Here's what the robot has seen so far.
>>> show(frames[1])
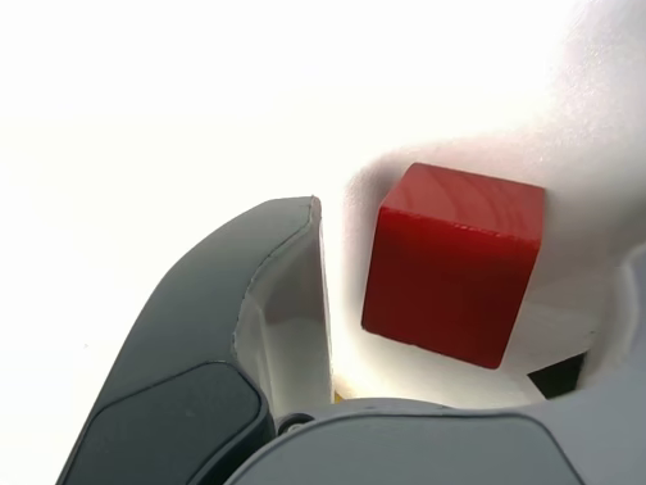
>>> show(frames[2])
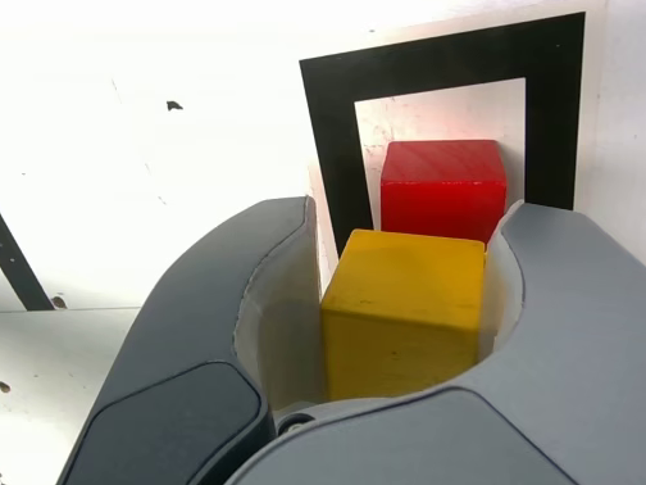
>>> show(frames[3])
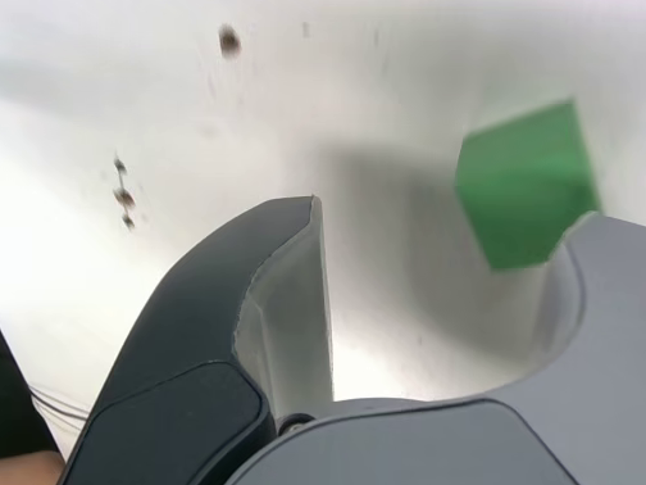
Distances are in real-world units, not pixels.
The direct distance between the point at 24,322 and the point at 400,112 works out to 358 millimeters.
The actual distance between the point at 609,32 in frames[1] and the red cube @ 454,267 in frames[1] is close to 71 millimeters.
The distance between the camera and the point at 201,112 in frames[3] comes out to 228 millimeters.
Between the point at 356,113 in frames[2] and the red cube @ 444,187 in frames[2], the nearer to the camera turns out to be the red cube @ 444,187 in frames[2].
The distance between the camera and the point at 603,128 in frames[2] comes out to 181 millimeters.
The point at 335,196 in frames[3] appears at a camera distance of 233 millimeters.
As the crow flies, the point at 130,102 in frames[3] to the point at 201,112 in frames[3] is 38 millimeters.
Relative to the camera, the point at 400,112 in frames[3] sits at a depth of 200 millimeters.
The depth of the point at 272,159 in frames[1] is 180 millimeters.
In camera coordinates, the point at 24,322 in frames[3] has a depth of 399 millimeters.
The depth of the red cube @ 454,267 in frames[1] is 129 millimeters.
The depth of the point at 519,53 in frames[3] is 174 millimeters.
